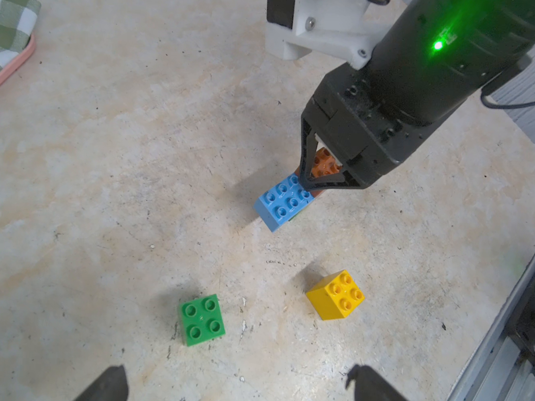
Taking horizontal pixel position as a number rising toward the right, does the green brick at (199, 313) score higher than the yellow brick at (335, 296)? no
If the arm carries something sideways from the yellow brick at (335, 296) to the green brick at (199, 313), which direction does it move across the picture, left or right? left
